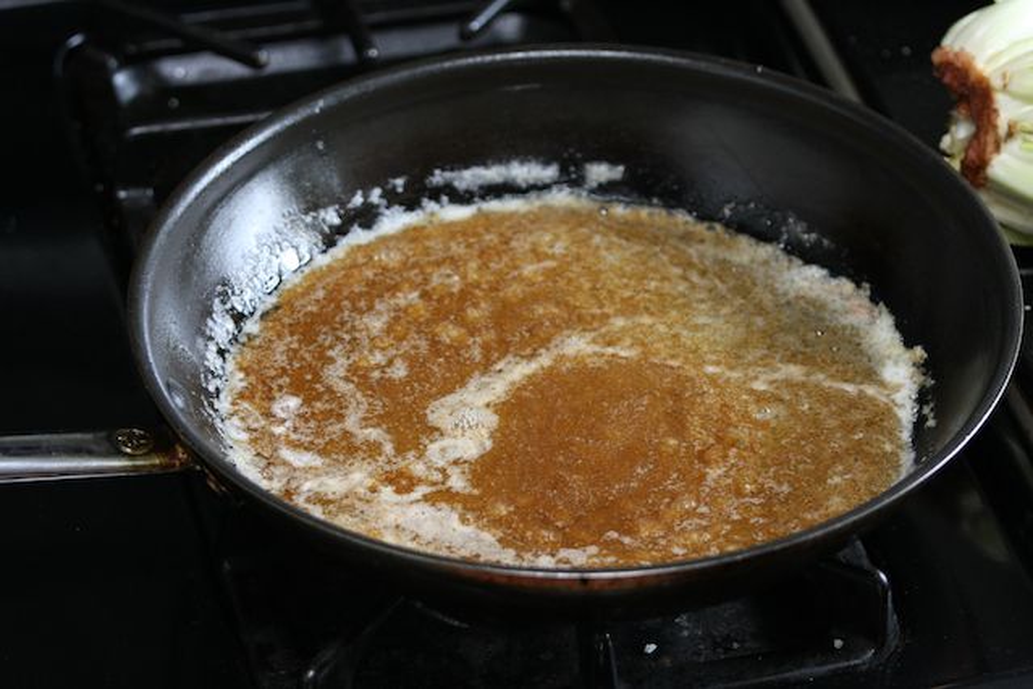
Input: Actual length of the melted butter, please. Round it.
Output: 21 cm end to end.
Input: Give me the depth of the melted butter. Round it.
Output: Maybe 68 cm.
